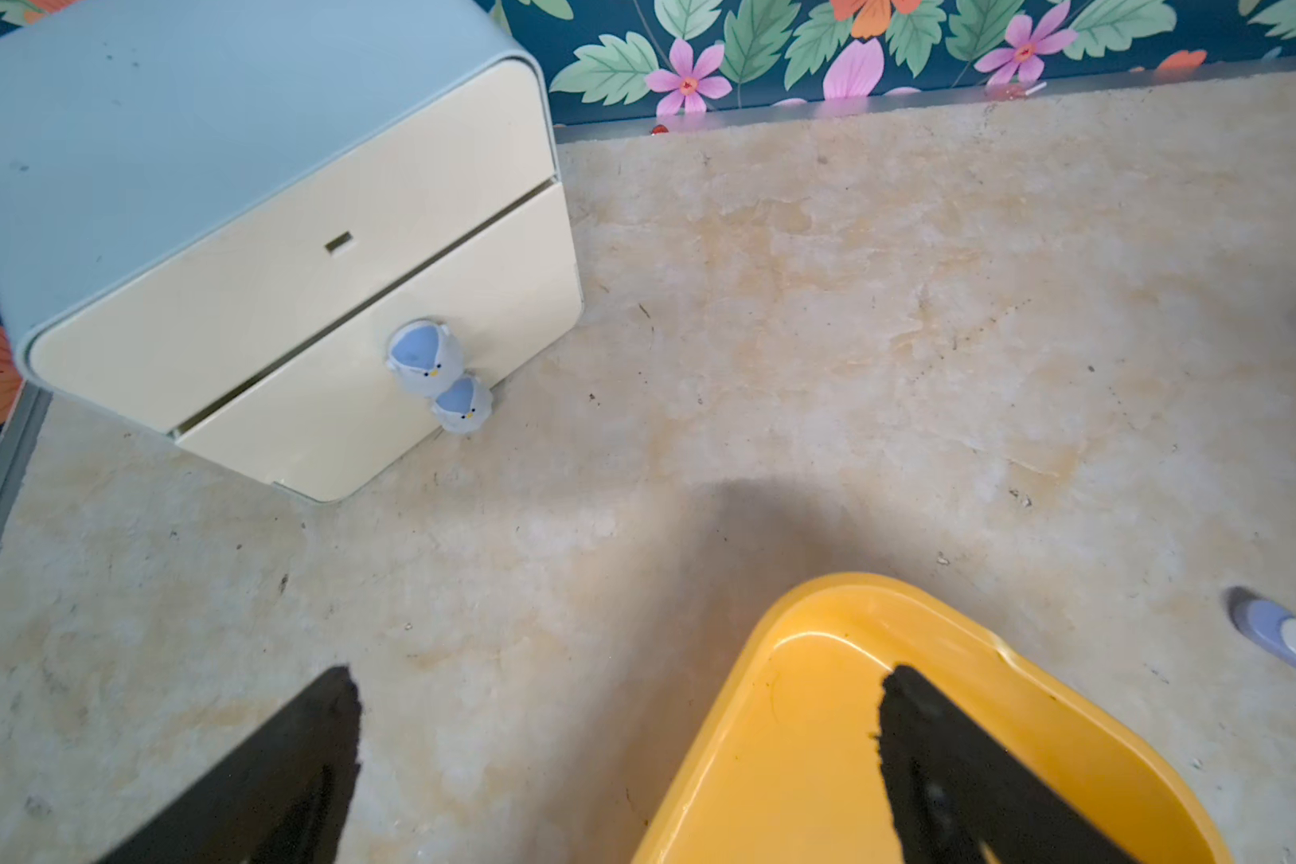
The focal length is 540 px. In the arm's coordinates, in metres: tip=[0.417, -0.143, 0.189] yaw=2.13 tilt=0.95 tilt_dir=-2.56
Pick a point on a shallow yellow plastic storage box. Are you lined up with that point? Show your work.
Shallow yellow plastic storage box: pixel (777, 792)
Where the gripper would land if lowered straight down: (644, 690)
Offset right in the image ~ 0.057 m
Offset up in the image ~ -0.036 m
Image right, in the arm's axes = (cos(yaw), sin(yaw)) = (cos(2.13), sin(2.13)) = (-0.531, 0.848)
Image up, in the arm's axes = (-sin(yaw), cos(yaw)) = (-0.848, -0.531)
Move = offset right * image right + offset up * image up = 0.057 * (-0.531, 0.848) + (-0.036) * (-0.848, -0.531) = (0.000, 0.067) m
New position = tip + move = (0.417, -0.143) + (0.000, 0.067) = (0.417, -0.076) m
Length of the move = sqrt(0.000**2 + 0.067**2) = 0.067 m
Lined up (within 0.02 m)? 0.067 >= 0.02, so no
